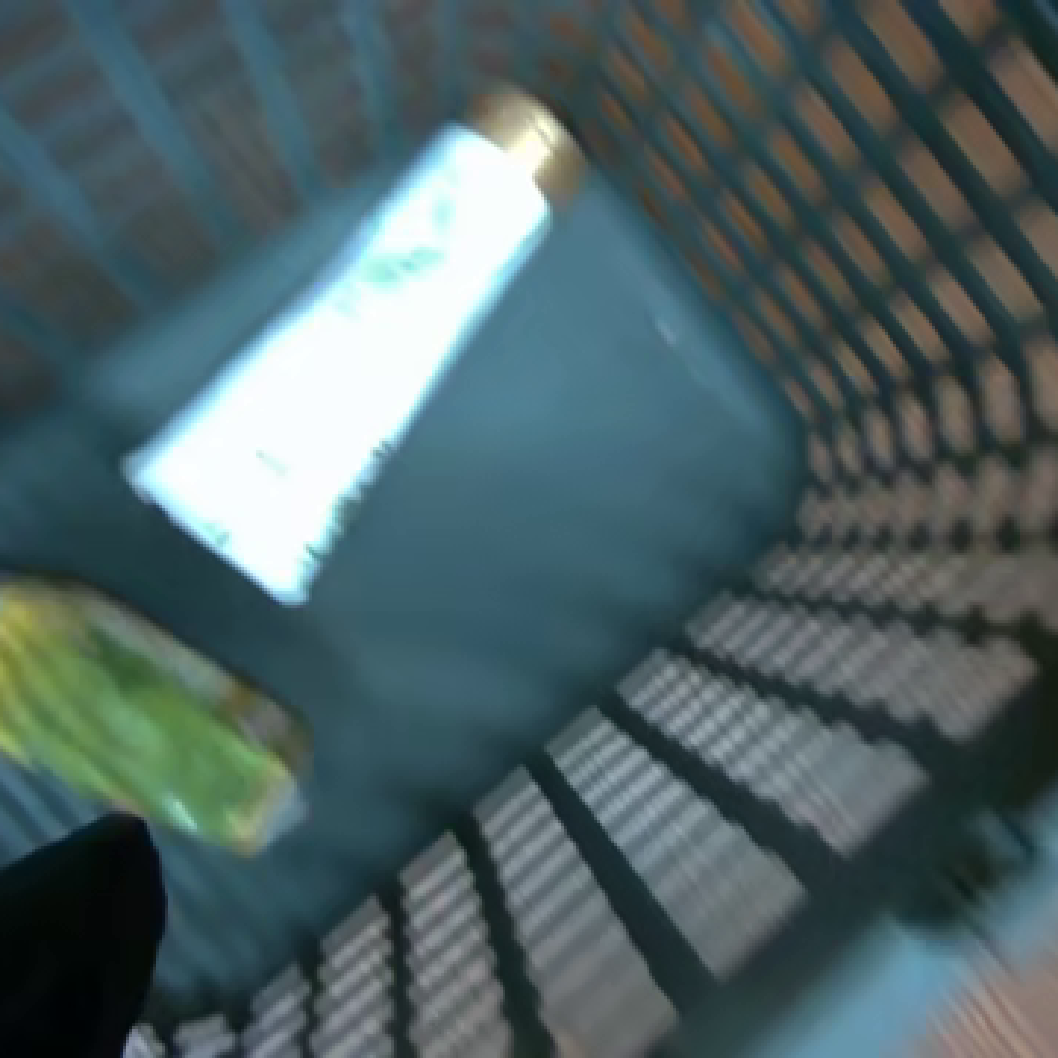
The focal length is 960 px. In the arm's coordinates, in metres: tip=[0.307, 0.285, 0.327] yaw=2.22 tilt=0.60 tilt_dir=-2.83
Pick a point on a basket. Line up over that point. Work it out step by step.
Basket: pixel (1000, 456)
Going straight down, the gripper lands at: (479, 685)
Gap right in the image ~ 0.149 m
Gap up in the image ~ 0.078 m
Image right, in the arm's axes = (cos(yaw), sin(yaw)) = (cos(2.22), sin(2.22)) = (-0.605, 0.797)
Image up, in the arm's axes = (-sin(yaw), cos(yaw)) = (-0.797, -0.605)
Move = gap right * image right + gap up * image up = 0.149 * (-0.605, 0.797) + 0.078 * (-0.797, -0.605) = (-0.152, 0.072) m
New position = tip + move = (0.307, 0.285) + (-0.152, 0.072) = (0.155, 0.357) m
Distance to move = sqrt((-0.152)**2 + 0.072**2) = 0.168 m
Lined up already (within 0.02 m)? 0.168 >= 0.02, so no
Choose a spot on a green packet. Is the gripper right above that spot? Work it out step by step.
Green packet: pixel (33, 665)
Going straight down, the gripper lands at: (479, 685)
Gap right in the image ~ -0.149 m
Gap up in the image ~ 0.010 m
Image right, in the arm's axes = (cos(yaw), sin(yaw)) = (cos(2.22), sin(2.22)) = (-0.605, 0.797)
Image up, in the arm's axes = (-sin(yaw), cos(yaw)) = (-0.797, -0.605)
Move = gap right * image right + gap up * image up = -0.149 * (-0.605, 0.797) + 0.010 * (-0.797, -0.605) = (0.082, -0.125) m
New position = tip + move = (0.307, 0.285) + (0.082, -0.125) = (0.389, 0.160) m
Distance to move = sqrt(0.082**2 + (-0.125)**2) = 0.149 m
Lined up (within 0.02 m)? 0.149 >= 0.02, so no
